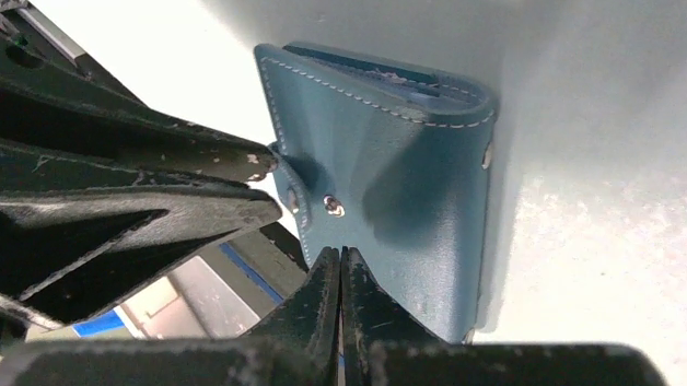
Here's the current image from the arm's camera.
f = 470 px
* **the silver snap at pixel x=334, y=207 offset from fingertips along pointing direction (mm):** 18
